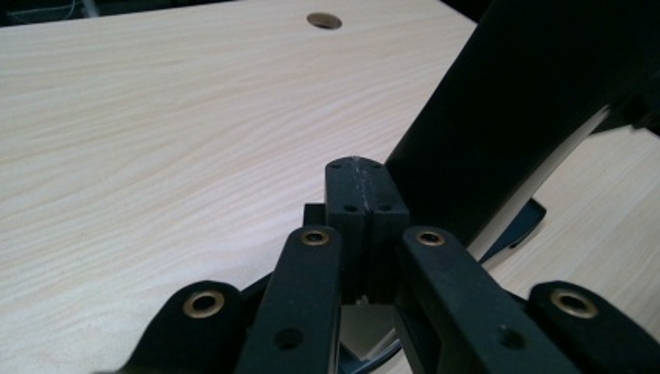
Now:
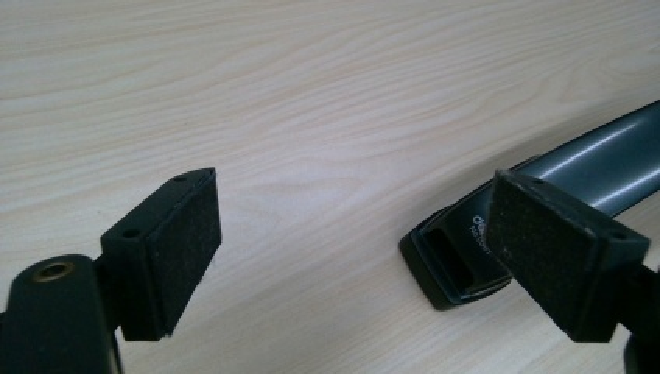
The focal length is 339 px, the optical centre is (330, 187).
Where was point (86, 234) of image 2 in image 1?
out of view
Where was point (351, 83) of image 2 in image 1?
[248, 173]
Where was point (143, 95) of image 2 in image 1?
[38, 212]
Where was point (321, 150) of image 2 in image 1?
[217, 243]
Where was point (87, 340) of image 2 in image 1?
on the gripper
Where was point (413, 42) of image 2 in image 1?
[308, 128]
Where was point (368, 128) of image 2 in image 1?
[264, 215]
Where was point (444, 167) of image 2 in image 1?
hidden
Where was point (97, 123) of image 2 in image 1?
out of view
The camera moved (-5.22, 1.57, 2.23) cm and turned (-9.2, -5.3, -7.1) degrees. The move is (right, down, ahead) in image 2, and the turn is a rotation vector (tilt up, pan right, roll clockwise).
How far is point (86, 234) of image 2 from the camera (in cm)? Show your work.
Same point in image 1: out of view, so can't triangulate
Depth by eye ≈ 17.3 cm
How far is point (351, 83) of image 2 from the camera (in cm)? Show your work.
Same point in image 1: (248, 173)
Lens distortion: small
Without the rotation = (248, 173) rotated by (9.2, 5.3, 7.1) degrees = (285, 110)
Parallax in x = 285 - 351 = -66 px
Pixels from centre = 285 - 330 = -45 px
Depth = (focal length · move right - pixels from centre · move ahead) / parallax = (339 · (-5.22) - (-45) · 2.23) / (-66) = (-1769.58 - (-100.35)) / (-66) = -1669.23 / (-66) = 25.3 cm
